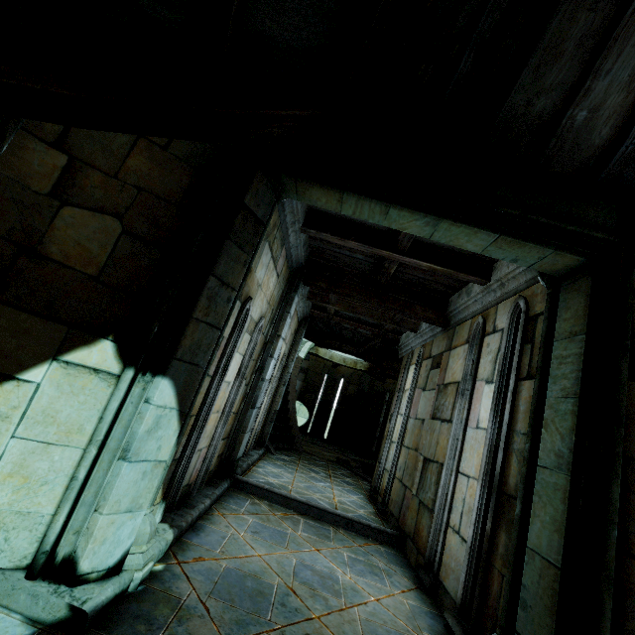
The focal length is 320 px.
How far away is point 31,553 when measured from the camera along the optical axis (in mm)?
2096

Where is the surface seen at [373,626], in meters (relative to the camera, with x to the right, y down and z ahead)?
(0.52, 2.85, 2.93)

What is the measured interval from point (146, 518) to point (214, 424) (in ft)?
5.39

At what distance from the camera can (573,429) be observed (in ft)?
7.96

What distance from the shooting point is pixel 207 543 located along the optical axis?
3389mm

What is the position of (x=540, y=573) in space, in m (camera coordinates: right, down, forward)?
(1.63, 1.87, 2.32)

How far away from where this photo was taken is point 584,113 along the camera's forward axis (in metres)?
2.21

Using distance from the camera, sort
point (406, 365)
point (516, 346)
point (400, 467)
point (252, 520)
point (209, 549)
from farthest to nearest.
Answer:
point (406, 365) → point (400, 467) → point (252, 520) → point (516, 346) → point (209, 549)

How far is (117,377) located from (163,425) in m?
0.50

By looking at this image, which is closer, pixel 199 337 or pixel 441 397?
pixel 199 337

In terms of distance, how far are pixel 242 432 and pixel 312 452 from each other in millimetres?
7065

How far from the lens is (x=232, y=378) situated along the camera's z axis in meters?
4.36

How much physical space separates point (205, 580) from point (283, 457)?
21.5 ft

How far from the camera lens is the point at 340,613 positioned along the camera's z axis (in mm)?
2959

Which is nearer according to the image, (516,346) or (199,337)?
(199,337)

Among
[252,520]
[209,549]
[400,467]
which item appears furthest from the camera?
[400,467]

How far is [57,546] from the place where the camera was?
210 cm

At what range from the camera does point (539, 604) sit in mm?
2250

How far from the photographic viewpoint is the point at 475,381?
4441 mm

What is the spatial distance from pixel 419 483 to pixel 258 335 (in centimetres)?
362

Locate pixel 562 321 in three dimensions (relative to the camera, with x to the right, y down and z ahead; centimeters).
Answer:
(226, 4, 293)

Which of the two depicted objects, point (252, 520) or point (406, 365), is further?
point (406, 365)

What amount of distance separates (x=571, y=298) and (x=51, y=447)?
171 inches
